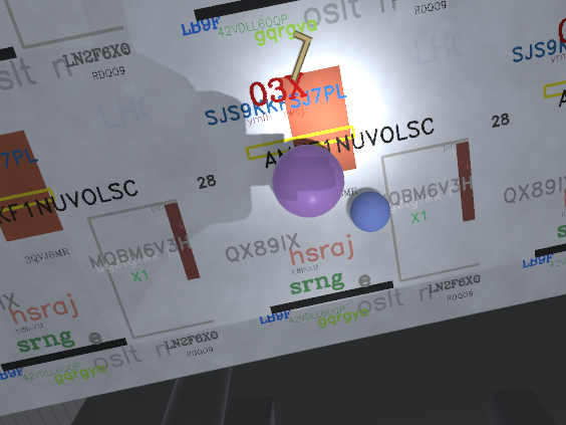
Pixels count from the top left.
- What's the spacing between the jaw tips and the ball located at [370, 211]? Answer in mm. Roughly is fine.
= 313
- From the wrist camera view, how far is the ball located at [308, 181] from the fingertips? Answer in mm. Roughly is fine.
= 281
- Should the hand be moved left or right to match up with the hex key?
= left
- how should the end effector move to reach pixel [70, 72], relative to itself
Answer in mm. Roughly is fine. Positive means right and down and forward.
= -234, -92, +333
